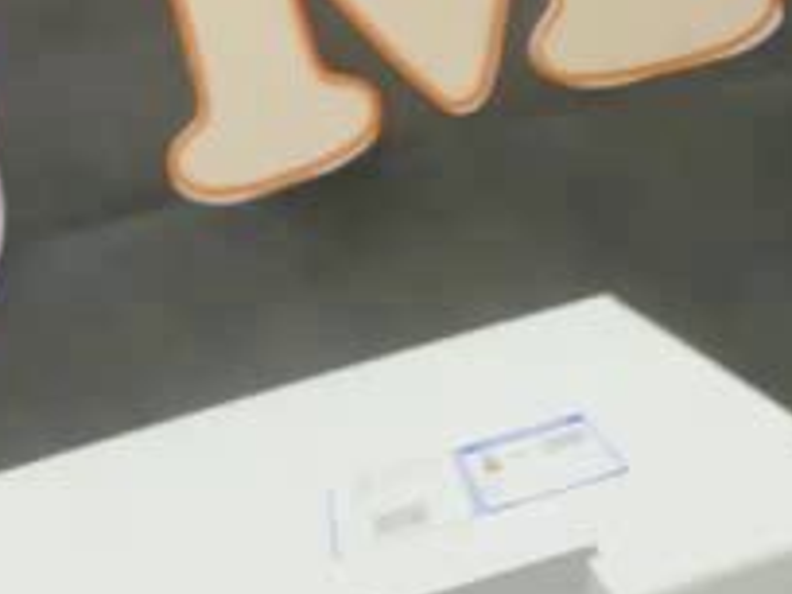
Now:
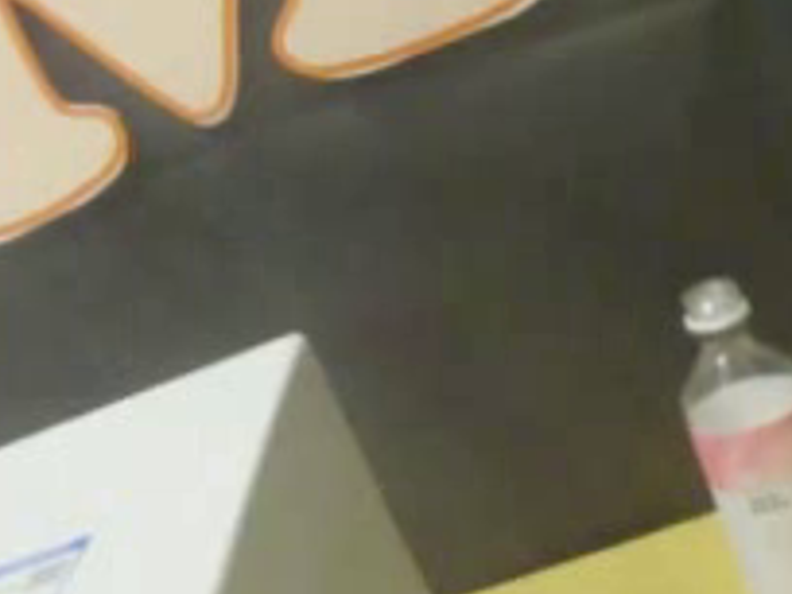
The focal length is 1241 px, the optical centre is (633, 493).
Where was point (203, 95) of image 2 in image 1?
[461, 84]
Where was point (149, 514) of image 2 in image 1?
[630, 395]
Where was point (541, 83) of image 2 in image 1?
[733, 119]
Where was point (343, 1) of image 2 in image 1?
[599, 17]
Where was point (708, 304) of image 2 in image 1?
out of view
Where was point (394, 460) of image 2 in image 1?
hidden
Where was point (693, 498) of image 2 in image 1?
out of view
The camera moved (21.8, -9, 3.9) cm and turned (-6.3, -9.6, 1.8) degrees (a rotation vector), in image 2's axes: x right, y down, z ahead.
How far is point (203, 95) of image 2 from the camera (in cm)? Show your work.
Same point in image 1: (461, 84)
Lens distortion: too large to triangulate
Depth by eye ~ 57.9 cm
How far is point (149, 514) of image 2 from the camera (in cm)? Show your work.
Same point in image 1: (630, 395)
Lens distortion: too large to triangulate
Depth by eye ~ 36.7 cm
